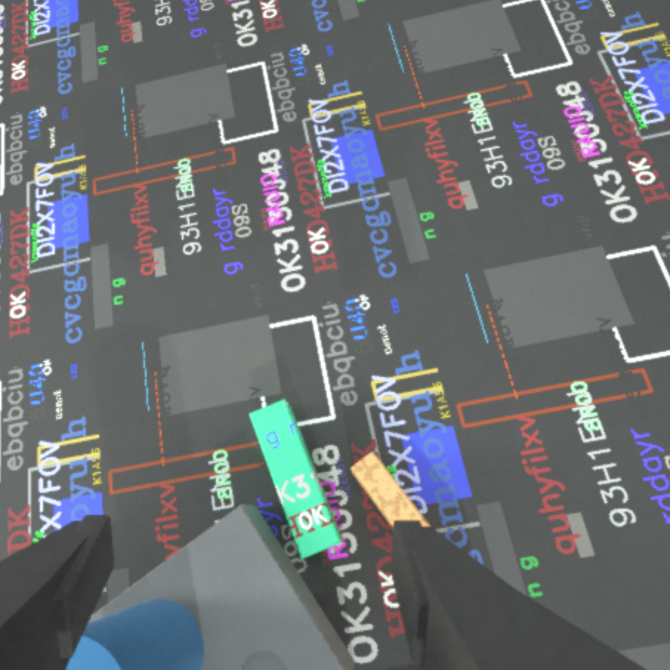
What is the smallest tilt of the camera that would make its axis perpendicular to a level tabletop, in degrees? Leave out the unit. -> 18
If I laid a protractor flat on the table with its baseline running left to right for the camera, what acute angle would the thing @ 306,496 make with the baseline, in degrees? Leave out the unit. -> 67
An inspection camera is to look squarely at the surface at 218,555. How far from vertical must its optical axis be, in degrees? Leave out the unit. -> 0
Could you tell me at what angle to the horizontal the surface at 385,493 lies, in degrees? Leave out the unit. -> 1
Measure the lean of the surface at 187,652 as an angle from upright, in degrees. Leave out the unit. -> 0
